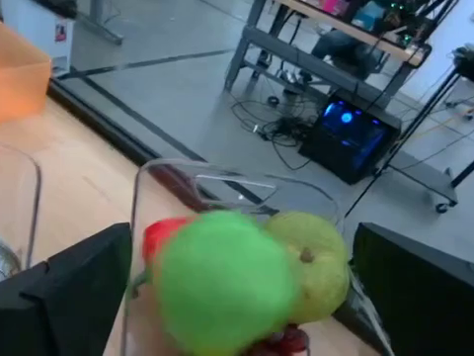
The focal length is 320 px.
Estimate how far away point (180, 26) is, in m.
3.773
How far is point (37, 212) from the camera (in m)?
0.295
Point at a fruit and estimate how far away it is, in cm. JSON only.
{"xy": [311, 237], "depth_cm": 22.2}
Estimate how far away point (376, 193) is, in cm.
210.8
